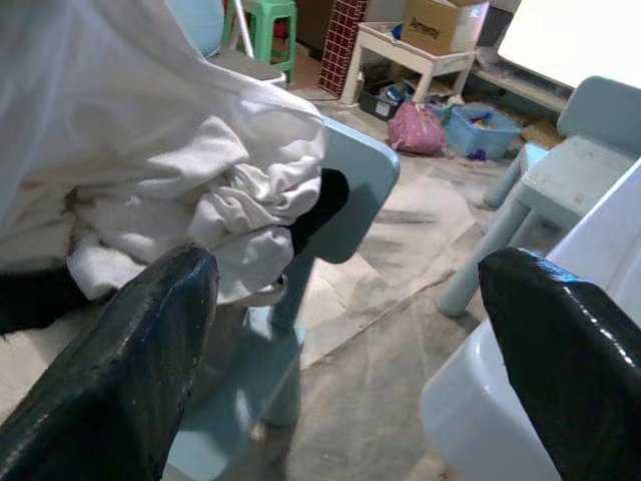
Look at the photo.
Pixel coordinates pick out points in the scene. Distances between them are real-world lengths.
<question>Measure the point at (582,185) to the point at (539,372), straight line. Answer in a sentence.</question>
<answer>My estimate is 107.3 centimeters.</answer>
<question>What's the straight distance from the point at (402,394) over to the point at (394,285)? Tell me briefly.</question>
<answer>~35.5 centimeters</answer>
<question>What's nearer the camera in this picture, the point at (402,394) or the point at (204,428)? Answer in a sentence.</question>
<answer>The closer one is the point at (204,428).</answer>
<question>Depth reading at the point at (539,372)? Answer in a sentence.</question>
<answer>I'd say 7.9 centimeters.</answer>
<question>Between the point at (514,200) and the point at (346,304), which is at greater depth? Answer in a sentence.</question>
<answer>The point at (346,304) is the more distant one.</answer>
